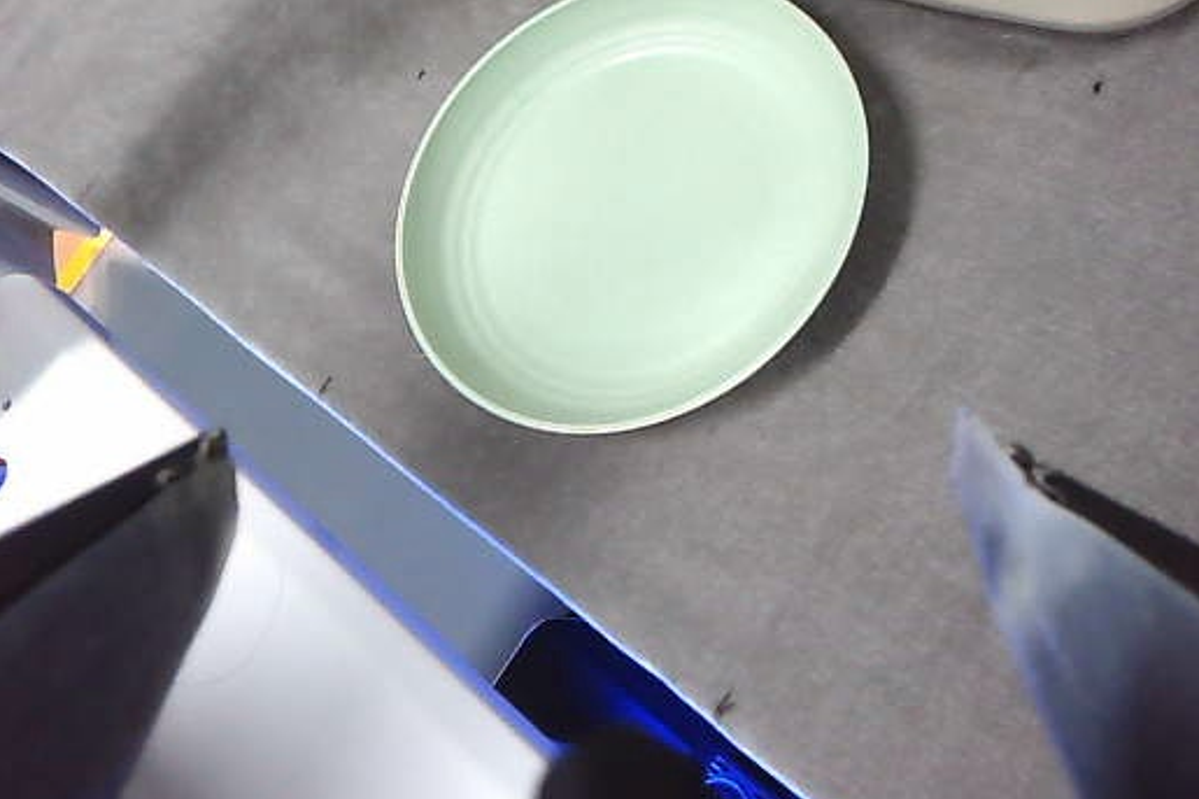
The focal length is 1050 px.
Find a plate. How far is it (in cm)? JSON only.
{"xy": [636, 196], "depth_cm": 42.8}
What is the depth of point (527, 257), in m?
0.438
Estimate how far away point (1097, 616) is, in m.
0.104
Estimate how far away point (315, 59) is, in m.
0.552
